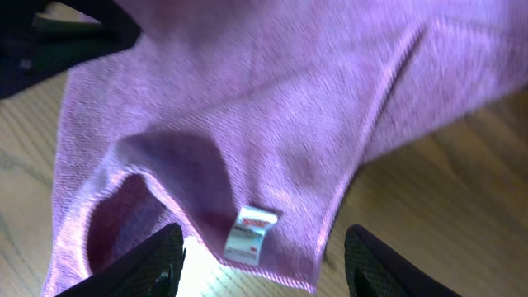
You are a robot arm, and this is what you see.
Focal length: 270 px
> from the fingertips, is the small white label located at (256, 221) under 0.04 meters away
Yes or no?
No
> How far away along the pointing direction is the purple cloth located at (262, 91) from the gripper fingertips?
8.4 centimeters more.
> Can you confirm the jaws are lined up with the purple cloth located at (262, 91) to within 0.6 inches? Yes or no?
No
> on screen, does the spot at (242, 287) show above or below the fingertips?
The spot at (242, 287) appears below the fingertips in the frame.
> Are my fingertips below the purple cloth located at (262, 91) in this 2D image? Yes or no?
Yes.
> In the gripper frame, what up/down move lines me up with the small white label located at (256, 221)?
You'd move 3.6 centimeters down.
